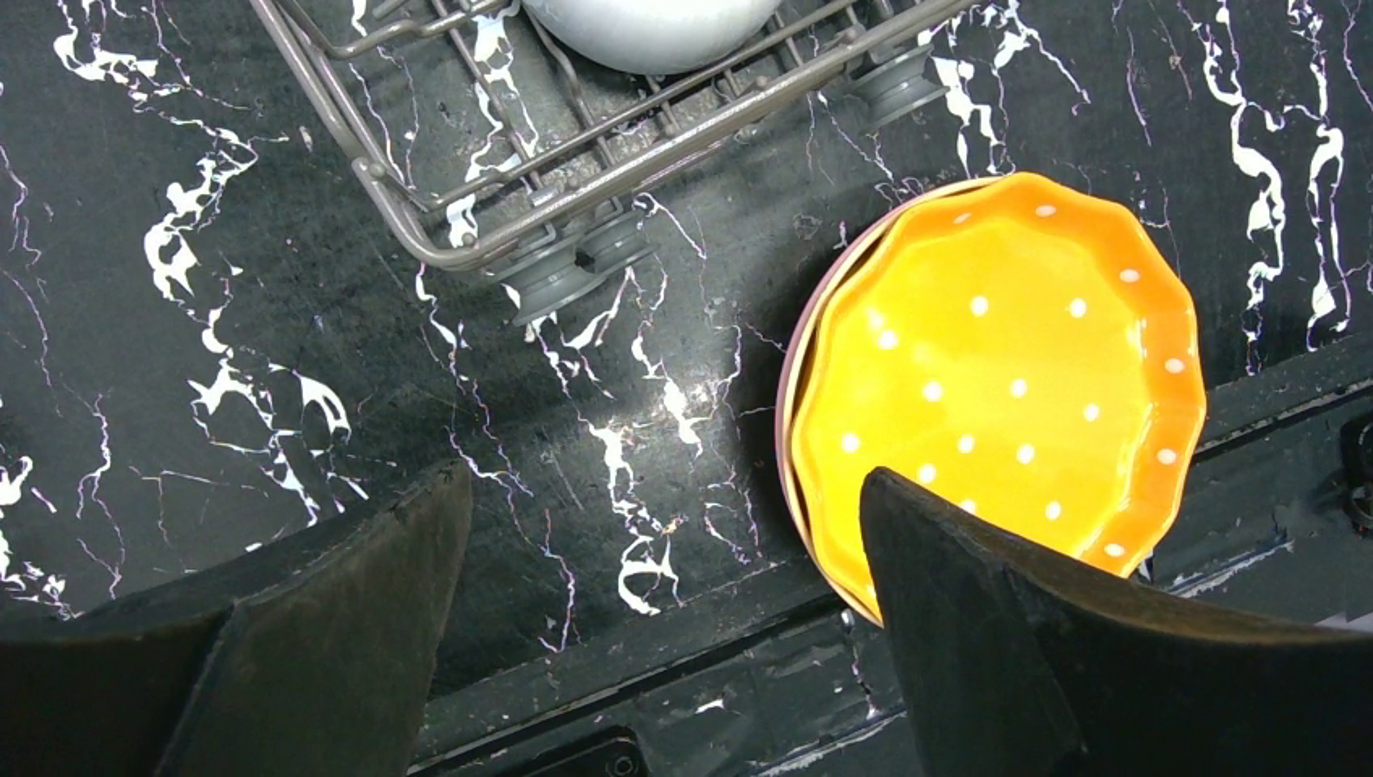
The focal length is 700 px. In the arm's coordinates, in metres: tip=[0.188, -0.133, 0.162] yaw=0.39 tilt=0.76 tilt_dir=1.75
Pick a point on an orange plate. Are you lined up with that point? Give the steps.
Orange plate: pixel (1003, 384)
Going straight down, the gripper lands at: (597, 391)
Gap right in the image ~ 0.168 m
Gap up in the image ~ 0.003 m
Image right, in the arm's axes = (cos(yaw), sin(yaw)) = (cos(0.39), sin(0.39)) = (0.925, 0.380)
Image up, in the arm's axes = (-sin(yaw), cos(yaw)) = (-0.380, 0.925)
Move = gap right * image right + gap up * image up = 0.168 * (0.925, 0.380) + 0.003 * (-0.380, 0.925) = (0.154, 0.067) m
Goal = tip + move = (0.188, -0.133) + (0.154, 0.067) = (0.342, -0.066) m
Distance to move = sqrt(0.154**2 + 0.067**2) = 0.168 m
Lined up (within 0.02 m)? 0.168 >= 0.02, so no
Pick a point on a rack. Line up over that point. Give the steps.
Rack: pixel (531, 222)
Going straight down, the gripper lands at: (597, 391)
Gap right in the image ~ -0.026 m
Gap up in the image ~ 0.058 m
Image right, in the arm's axes = (cos(yaw), sin(yaw)) = (cos(0.39), sin(0.39)) = (0.925, 0.380)
Image up, in the arm's axes = (-sin(yaw), cos(yaw)) = (-0.380, 0.925)
Move = gap right * image right + gap up * image up = -0.026 * (0.925, 0.380) + 0.058 * (-0.380, 0.925) = (-0.046, 0.044) m
Goal = tip + move = (0.188, -0.133) + (-0.046, 0.044) = (0.142, -0.089) m
Distance to move = sqrt((-0.046)**2 + 0.044**2) = 0.064 m
Lined up to begin with (within 0.02 m)? 0.064 >= 0.02, so no
